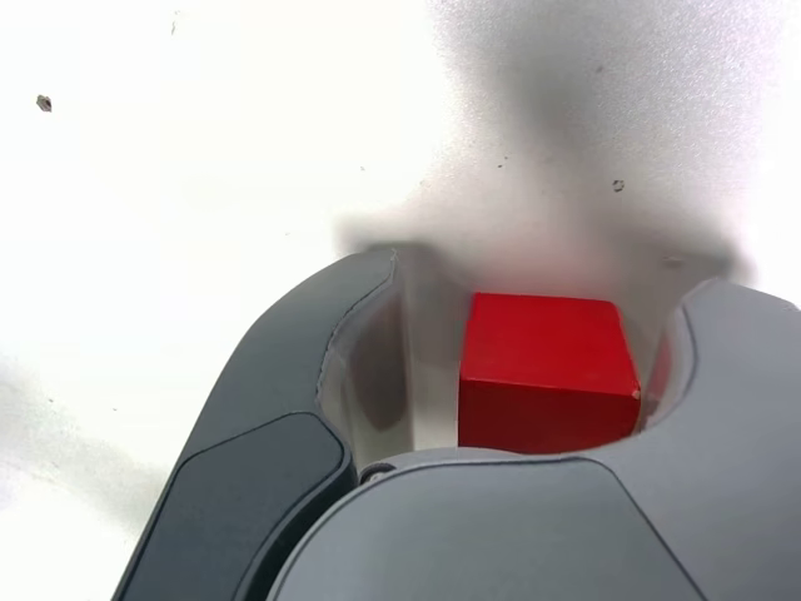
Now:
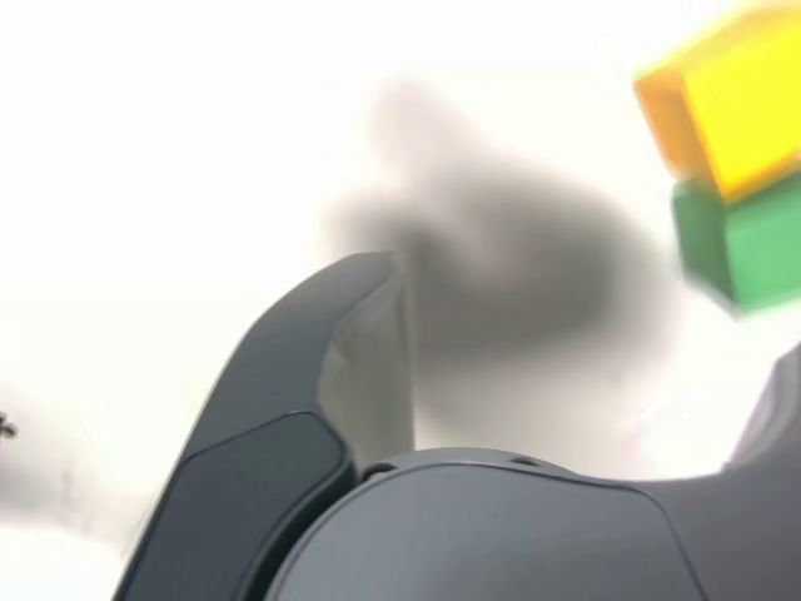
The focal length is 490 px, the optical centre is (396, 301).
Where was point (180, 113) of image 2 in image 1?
[124, 378]
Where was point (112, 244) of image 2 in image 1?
[64, 440]
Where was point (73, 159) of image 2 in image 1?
[30, 382]
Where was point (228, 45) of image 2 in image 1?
[167, 347]
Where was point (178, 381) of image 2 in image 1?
[121, 532]
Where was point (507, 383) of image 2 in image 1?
out of view
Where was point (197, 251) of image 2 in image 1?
[138, 464]
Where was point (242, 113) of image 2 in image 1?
[178, 393]
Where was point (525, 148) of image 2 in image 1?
hidden
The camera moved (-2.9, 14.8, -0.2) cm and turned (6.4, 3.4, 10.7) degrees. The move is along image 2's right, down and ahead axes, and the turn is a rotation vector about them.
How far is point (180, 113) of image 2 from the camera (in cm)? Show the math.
Same point in image 1: (124, 378)
Lens distortion: small
Without the rotation = (124, 378) rotated by (-6.4, -3.4, -10.7) degrees = (101, 495)
Shift in y = 495 - 113 = 382 px
Pixels from centre = 495 - 301 = 194 px
Depth = (focal length * move down - pixels from centre * move ahead) / shift = (490 * 14.8 - 194 * (-0.2)) / 382 = (7252 - (-38.8)) / 382 = 7290.8 / 382 = 19.1 cm
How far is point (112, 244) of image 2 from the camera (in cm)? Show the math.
Same point in image 1: (64, 440)
Lens distortion: small
Without the rotation = (64, 440) rotated by (-6.4, -3.4, -10.7) degrees = (43, 578)
Shift in y = 578 - 244 = 334 px
Pixels from centre = 578 - 301 = 277 px
Depth = (focal length * move down - pixels from centre * move ahead) / shift = (490 * 14.8 - 277 * (-0.2)) / 334 = (7252 - (-55.4)) / 334 = 7307.4 / 334 = 21.9 cm
